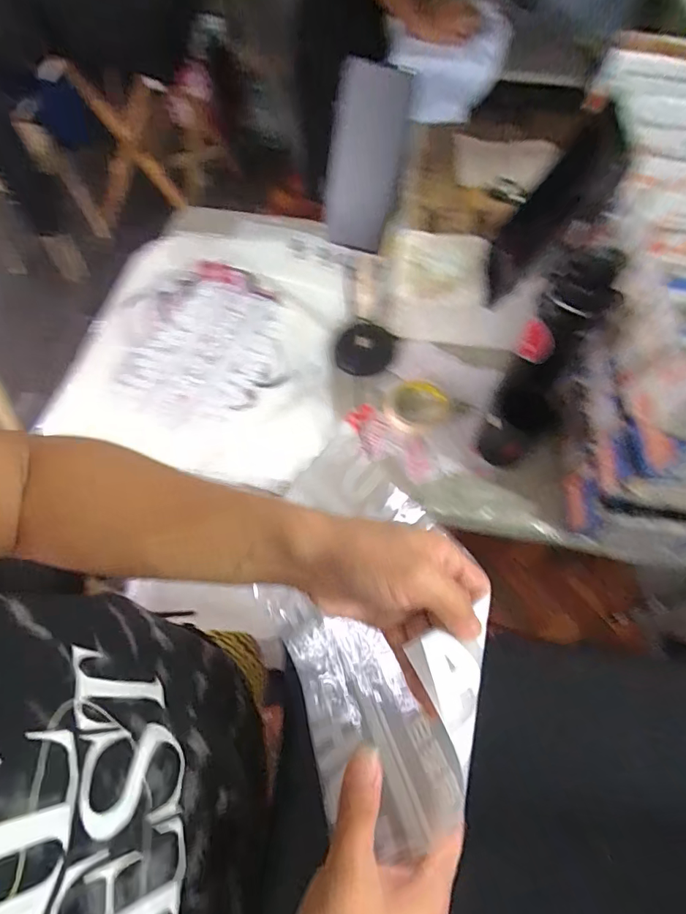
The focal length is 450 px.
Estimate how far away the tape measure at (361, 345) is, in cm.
73.9
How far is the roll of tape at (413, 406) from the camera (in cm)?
70.1
